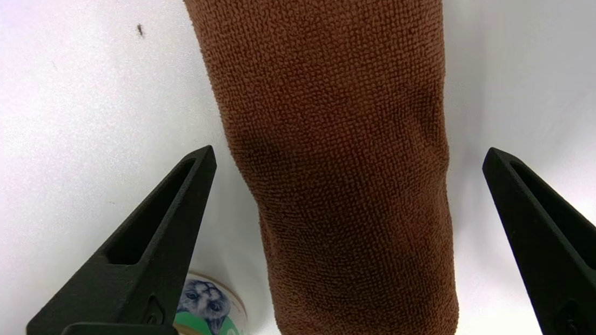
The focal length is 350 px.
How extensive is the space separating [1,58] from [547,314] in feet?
0.642

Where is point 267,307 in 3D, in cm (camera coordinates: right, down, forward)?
(-1.5, 6.9, 17.2)

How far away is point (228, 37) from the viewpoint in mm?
90

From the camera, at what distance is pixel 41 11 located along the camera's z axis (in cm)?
13.1

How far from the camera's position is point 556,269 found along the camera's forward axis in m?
0.075

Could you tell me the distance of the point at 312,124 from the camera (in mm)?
92

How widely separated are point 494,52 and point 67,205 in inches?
7.34

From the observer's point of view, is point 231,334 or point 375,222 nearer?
point 375,222

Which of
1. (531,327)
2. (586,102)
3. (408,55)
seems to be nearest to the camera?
(408,55)

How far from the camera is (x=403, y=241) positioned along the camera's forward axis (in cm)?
9.6

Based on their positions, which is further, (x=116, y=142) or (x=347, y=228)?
(x=116, y=142)

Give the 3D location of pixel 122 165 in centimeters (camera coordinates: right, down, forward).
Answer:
(-7.3, -0.1, 15.0)

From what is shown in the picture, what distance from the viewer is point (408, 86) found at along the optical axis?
89mm

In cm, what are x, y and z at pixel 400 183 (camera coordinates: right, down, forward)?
(2.8, 0.4, 9.3)

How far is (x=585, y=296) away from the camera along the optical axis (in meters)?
0.066

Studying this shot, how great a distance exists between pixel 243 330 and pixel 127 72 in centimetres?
12.1

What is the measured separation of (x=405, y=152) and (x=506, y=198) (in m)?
0.035

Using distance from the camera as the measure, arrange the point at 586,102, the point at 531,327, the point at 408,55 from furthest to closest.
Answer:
the point at 531,327 → the point at 586,102 → the point at 408,55

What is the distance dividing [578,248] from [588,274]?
13 millimetres

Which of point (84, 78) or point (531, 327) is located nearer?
point (84, 78)

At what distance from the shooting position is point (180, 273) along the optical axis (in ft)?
0.299

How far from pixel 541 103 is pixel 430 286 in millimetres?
86

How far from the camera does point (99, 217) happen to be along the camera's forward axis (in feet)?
0.525
